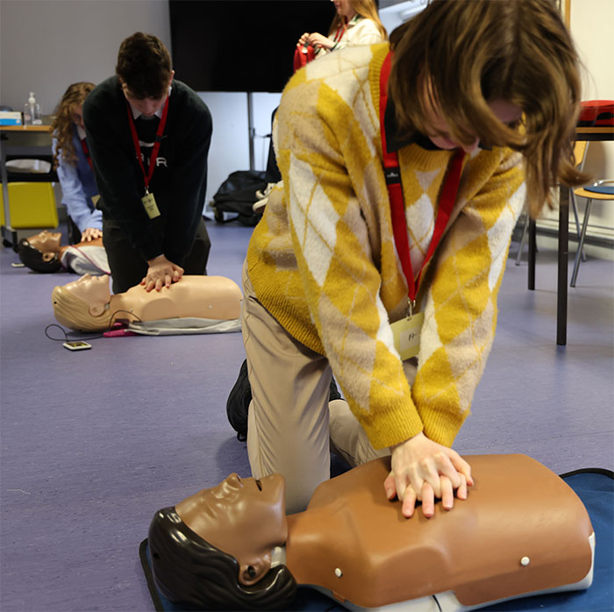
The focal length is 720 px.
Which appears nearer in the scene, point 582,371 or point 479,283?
point 479,283

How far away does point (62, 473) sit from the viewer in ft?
5.23

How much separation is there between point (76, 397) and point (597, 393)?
1.50 metres

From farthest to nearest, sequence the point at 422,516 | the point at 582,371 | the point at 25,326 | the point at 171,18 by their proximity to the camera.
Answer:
the point at 171,18, the point at 25,326, the point at 582,371, the point at 422,516

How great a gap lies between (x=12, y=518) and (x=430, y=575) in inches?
33.3

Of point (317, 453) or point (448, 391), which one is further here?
point (317, 453)

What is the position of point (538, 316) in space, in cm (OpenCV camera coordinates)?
(94, 4, 293)

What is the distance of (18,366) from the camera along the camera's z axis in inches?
95.4

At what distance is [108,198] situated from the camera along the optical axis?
268cm

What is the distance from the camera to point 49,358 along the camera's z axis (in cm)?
252

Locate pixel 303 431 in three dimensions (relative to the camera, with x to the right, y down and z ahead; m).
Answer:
(-0.01, 0.24, 1.36)

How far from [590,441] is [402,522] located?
87cm

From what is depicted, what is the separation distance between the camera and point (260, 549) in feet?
3.39

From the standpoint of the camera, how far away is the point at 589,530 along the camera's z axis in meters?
1.06

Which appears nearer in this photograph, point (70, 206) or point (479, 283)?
point (479, 283)

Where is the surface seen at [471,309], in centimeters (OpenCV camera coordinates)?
(26, 0, 115)

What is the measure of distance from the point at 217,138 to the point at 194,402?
18.8ft

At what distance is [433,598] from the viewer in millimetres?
1021

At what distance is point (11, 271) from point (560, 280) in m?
3.21

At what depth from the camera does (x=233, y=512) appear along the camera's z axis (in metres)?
1.03

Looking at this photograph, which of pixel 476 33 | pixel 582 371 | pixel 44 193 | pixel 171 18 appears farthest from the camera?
pixel 171 18

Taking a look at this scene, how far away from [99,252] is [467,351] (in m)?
3.13

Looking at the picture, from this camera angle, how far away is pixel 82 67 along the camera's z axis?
21.8 ft
